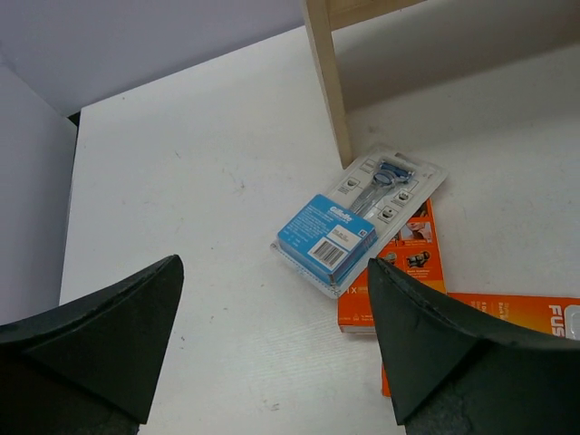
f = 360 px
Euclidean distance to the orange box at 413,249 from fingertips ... 243 millimetres
